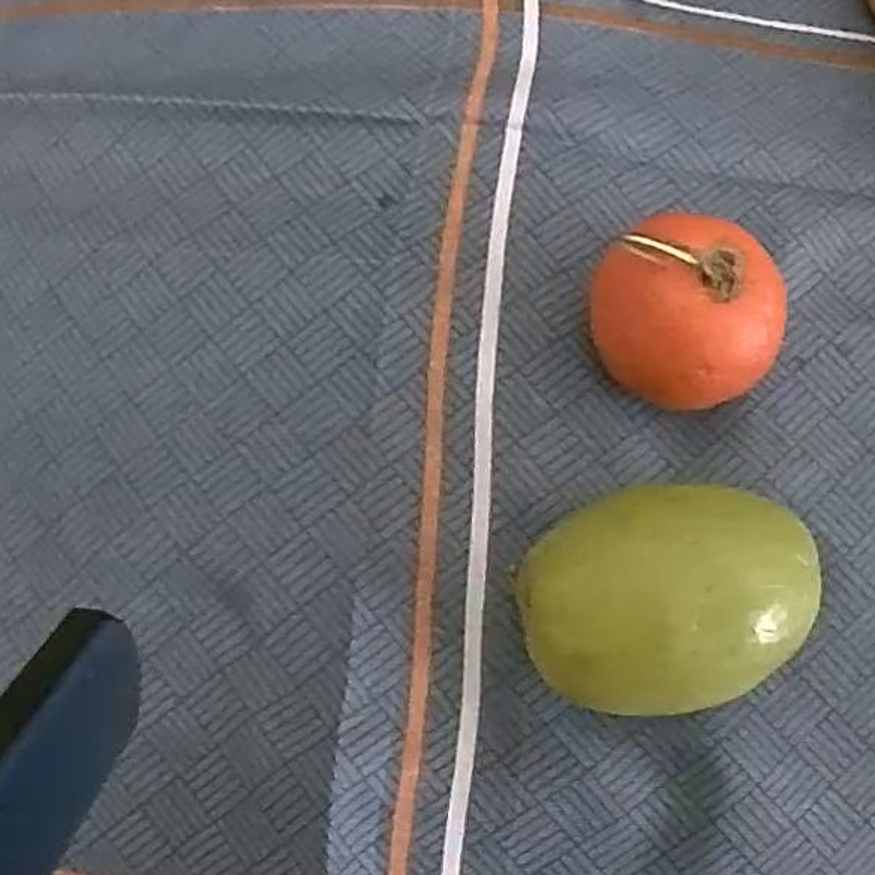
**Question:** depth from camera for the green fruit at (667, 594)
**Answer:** 139 millimetres

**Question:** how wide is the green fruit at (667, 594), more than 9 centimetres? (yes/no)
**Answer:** No

